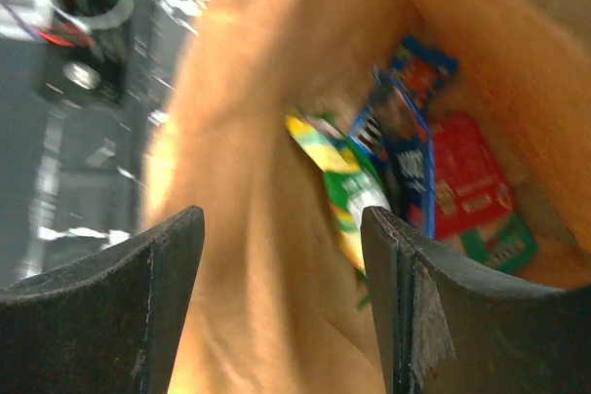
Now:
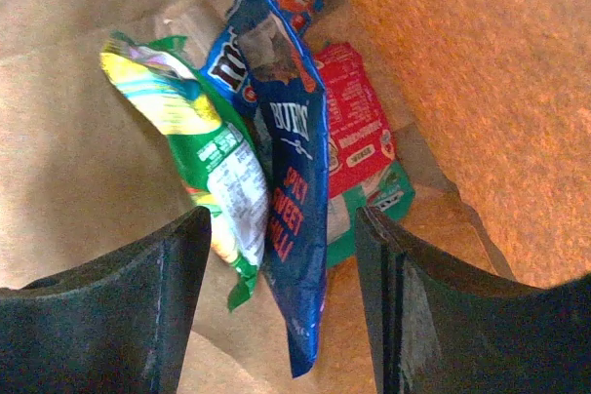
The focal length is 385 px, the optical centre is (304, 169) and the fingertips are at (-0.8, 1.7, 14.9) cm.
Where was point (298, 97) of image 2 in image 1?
[415, 146]
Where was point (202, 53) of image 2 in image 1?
[349, 124]
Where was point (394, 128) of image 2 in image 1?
[512, 184]
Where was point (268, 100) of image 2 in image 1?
[394, 152]
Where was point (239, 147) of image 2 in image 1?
[373, 188]
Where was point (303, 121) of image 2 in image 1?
[419, 164]
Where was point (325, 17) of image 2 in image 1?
[446, 93]
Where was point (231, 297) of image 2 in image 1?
[359, 300]
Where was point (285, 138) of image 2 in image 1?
[409, 183]
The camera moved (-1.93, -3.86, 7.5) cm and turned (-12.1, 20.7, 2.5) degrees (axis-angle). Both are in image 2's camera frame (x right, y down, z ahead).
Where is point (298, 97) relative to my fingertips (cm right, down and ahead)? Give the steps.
Same point in image 1: (415, 146)
Lens distortion: small
Without the rotation = (415, 146) rotated by (12.1, -20.7, -2.5) degrees = (271, 62)
Shift in y = 62 - 97 = -35 px
Pixels from centre = 62 - 169 = -107 px
Depth = (focal length * move down - pixels from centre * move ahead) / shift = (385 * (-3.86) - (-107) * 7.5) / (-35) = (-1486.1 - (-802.5)) / (-35) = -683.6 / (-35) = 19.5 cm
Right of the camera = (x - centre x) * depth / focal length = (298 - 304) * 19.5 / 385 = -0.3 cm
Down from the camera = (y - centre y) * depth / focal length = (97 - 169) * 19.5 / 385 = -3.6 cm
Offset = (right, down, depth) - fingertips = (-0.3, -3.6, 19.5) - (-0.8, 1.7, 14.9) = (0.5, -5.3, 4.6) cm
Is that point where the fingertips would close? no
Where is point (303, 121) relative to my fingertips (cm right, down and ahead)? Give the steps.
Same point in image 1: (419, 164)
Lens distortion: small
Without the rotation = (419, 164) rotated by (12.1, -20.7, -2.5) degrees = (275, 80)
Shift in y = 80 - 121 = -41 px
Pixels from centre = 80 - 169 = -89 px
Depth = (focal length * move down - pixels from centre * move ahead) / shift = (385 * (-3.86) - (-89) * 7.5) / (-41) = (-1486.1 - (-667.5)) / (-41) = -818.6 / (-41) = 20.0 cm
Right of the camera = (x - centre x) * depth / focal length = (303 - 304) * 20.0 / 385 = -0.1 cm
Down from the camera = (y - centre y) * depth / focal length = (121 - 169) * 20.0 / 385 = -2.5 cm
Offset = (right, down, depth) - fingertips = (-0.1, -2.5, 20.0) - (-0.8, 1.7, 14.9) = (0.7, -4.2, 5.1) cm
Is that point where the fingertips would close? no
